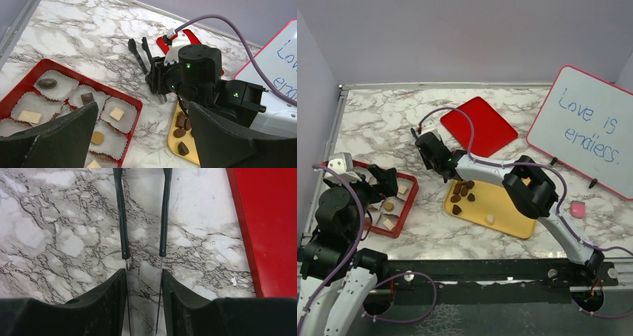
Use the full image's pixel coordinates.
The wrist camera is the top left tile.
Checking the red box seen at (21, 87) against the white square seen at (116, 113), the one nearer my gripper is the white square.
